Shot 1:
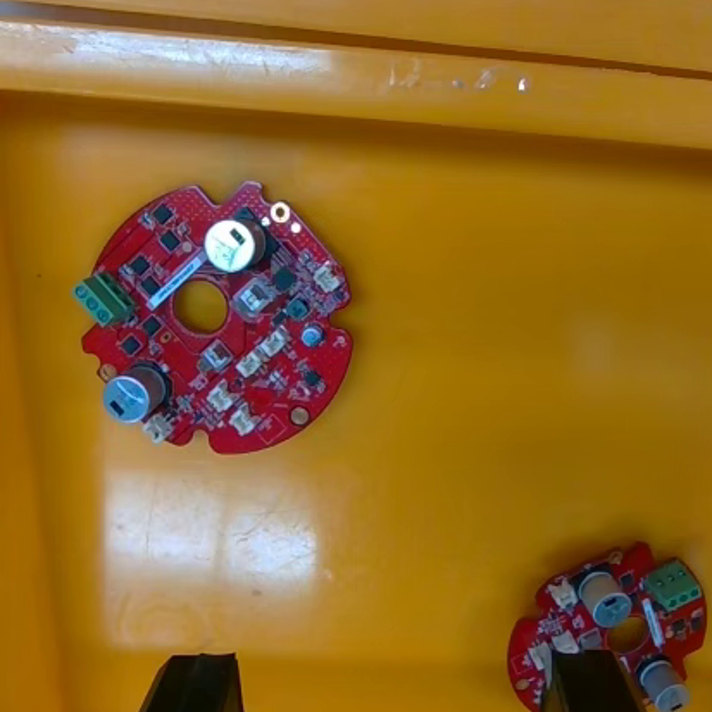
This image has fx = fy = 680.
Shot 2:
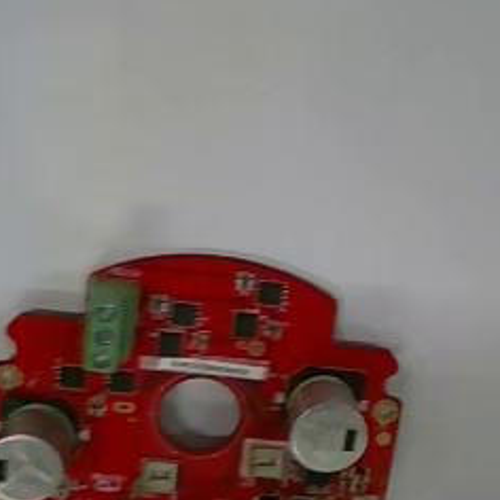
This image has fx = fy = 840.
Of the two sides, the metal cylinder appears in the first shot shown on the right.
